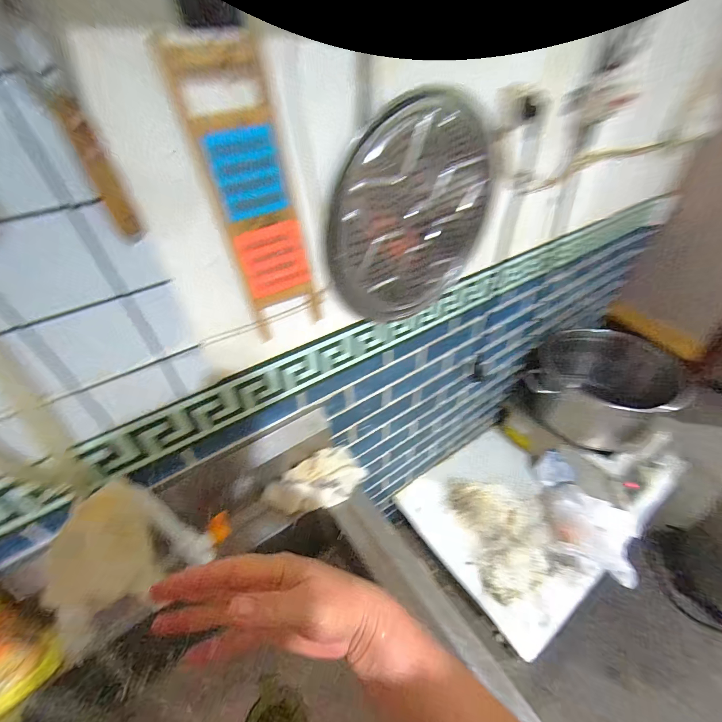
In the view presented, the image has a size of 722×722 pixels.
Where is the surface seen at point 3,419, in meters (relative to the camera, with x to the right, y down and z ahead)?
(-0.416, 0.069, 0.389)

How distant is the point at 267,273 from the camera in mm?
465

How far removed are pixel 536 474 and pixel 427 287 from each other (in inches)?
37.51

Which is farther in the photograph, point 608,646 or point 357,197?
point 608,646

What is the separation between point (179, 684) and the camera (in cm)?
60.0

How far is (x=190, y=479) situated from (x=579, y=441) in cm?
120.8

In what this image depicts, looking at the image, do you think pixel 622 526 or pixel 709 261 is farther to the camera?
pixel 709 261

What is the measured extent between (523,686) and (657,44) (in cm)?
191.0

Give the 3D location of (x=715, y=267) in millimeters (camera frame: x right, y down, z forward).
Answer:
(1308, -344, 1231)

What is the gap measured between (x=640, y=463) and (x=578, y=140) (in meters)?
1.023

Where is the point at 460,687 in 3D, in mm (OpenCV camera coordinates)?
(78, 257, 263)

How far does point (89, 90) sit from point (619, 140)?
124.6cm

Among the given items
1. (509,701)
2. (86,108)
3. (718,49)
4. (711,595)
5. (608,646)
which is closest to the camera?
(86,108)

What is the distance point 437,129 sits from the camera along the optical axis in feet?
1.633

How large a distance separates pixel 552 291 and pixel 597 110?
0.505m

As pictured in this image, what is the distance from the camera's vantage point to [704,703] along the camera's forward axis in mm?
1039

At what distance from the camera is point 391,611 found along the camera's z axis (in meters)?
0.285

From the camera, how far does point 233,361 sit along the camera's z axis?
0.529m

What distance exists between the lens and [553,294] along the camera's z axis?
111.0 centimetres

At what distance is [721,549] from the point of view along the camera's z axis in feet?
3.861

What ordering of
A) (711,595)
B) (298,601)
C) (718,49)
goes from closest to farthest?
1. (298,601)
2. (718,49)
3. (711,595)

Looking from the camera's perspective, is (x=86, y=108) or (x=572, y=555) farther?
(x=572, y=555)

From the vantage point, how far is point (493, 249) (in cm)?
70.3
